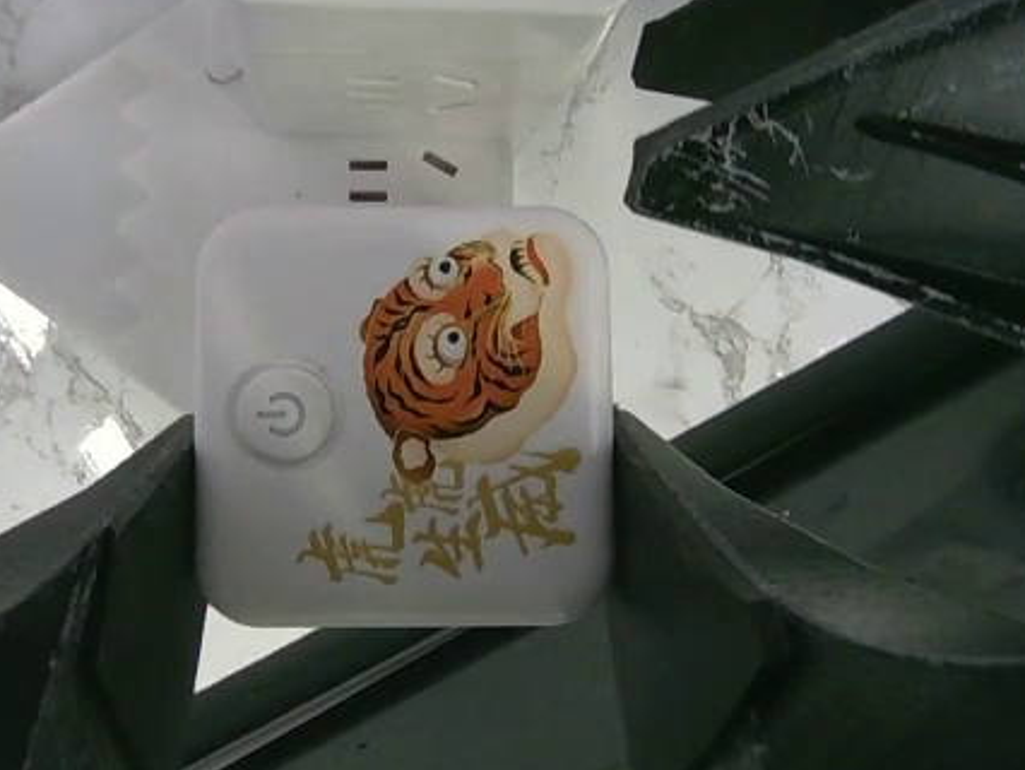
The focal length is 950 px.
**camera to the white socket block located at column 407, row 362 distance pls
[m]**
0.124 meters

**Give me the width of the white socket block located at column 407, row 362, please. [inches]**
2.1 inches

